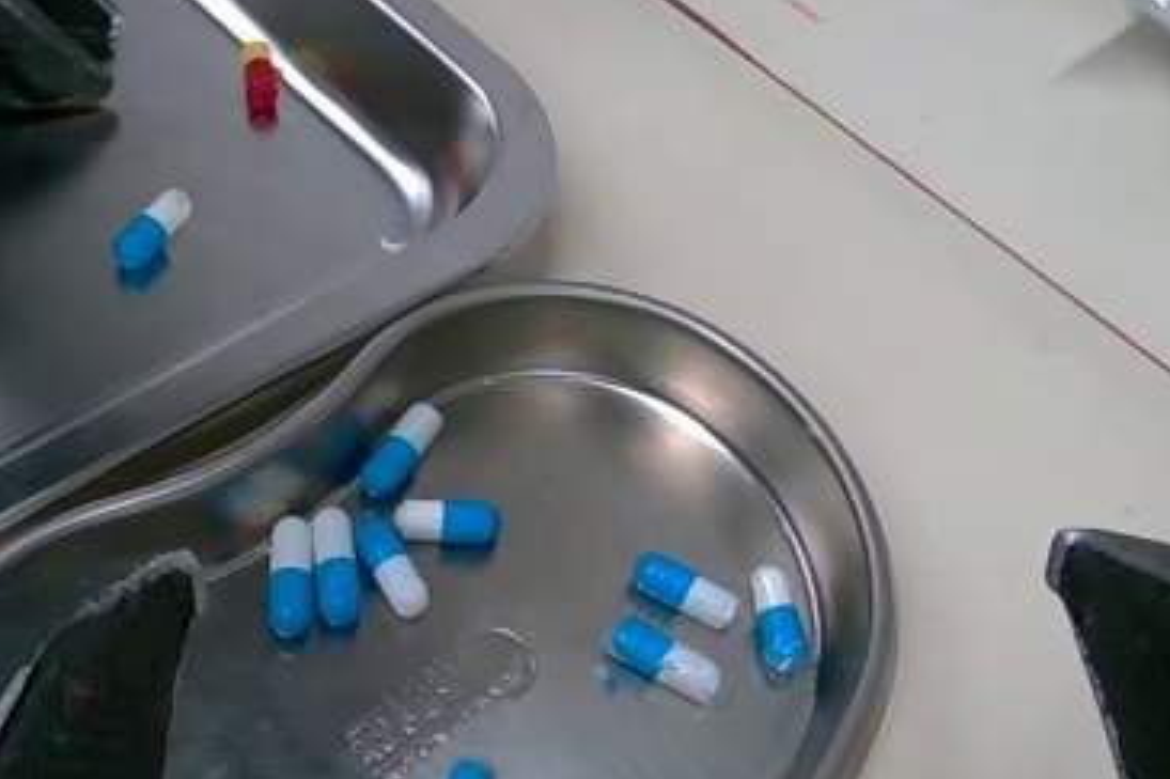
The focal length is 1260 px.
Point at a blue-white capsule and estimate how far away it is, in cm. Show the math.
Pixel: (661, 578)
Opposite edges: (636, 565), (733, 614)
Apparent size = √((733 − 636)² + (614 − 565)²) = 109 px
Physical size ≈ 1.9 cm
Distance from the camera = focal length × physical size ÷ apparent size = 1260 × 1.9 ÷ 109 = 22.0 cm
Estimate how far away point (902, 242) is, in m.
0.291
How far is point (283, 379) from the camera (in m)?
0.222
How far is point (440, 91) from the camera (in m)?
0.275
